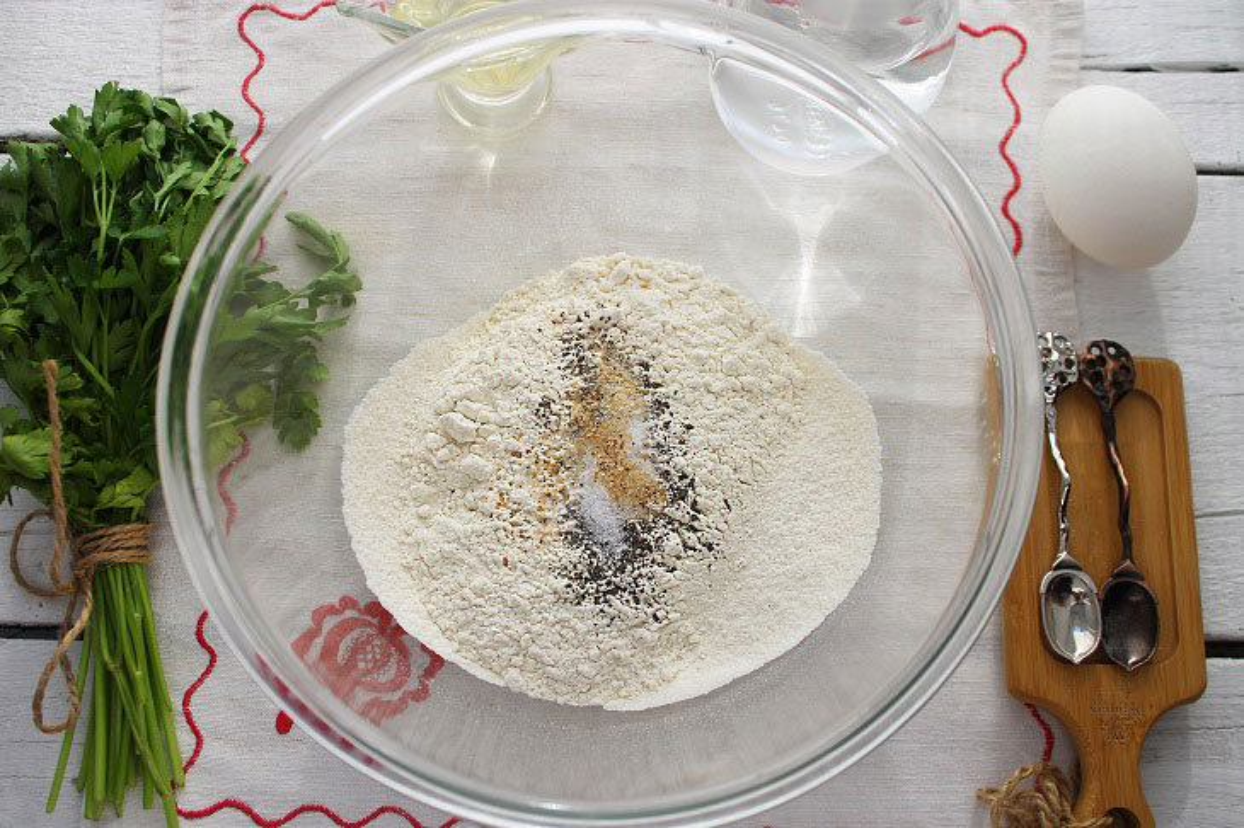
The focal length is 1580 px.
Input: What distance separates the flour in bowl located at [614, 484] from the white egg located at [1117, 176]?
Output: approximately 0.190m
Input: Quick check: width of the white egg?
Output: approximately 0.048m
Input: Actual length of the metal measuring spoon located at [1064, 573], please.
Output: approximately 0.107m
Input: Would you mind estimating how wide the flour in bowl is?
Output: approximately 0.165m
